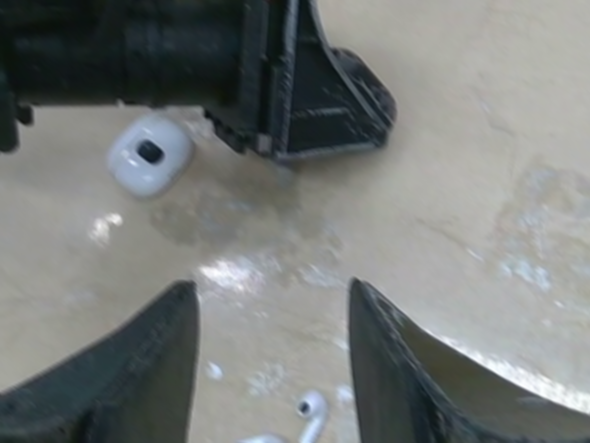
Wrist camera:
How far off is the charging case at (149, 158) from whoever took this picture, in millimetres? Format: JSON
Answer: {"value_mm": 387}
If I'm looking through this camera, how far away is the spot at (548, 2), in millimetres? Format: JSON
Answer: {"value_mm": 417}
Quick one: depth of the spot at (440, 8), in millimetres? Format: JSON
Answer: {"value_mm": 425}
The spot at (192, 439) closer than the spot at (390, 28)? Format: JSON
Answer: {"value": true}
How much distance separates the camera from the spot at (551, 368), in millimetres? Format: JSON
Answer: {"value_mm": 340}
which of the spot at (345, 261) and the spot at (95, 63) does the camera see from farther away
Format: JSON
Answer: {"value": "spot at (345, 261)"}
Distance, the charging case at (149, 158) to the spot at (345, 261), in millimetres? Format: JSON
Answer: {"value_mm": 139}
